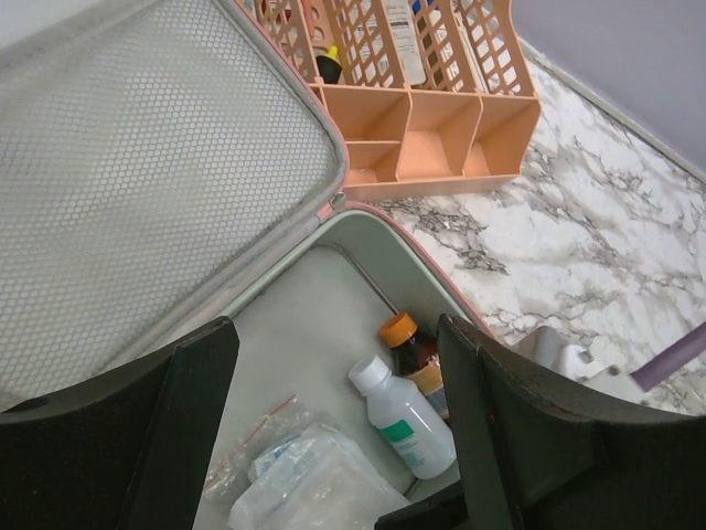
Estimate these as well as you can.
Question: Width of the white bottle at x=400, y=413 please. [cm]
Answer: Approximately 4.1 centimetres

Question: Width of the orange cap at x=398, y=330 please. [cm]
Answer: Approximately 2.9 centimetres

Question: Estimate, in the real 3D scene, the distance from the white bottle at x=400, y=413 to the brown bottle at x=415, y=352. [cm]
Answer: Approximately 5.1 centimetres

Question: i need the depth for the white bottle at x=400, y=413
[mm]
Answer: Approximately 322 millimetres

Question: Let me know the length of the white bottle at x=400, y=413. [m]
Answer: Approximately 0.104 metres

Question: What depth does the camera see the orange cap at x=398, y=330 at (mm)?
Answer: Approximately 350 millimetres

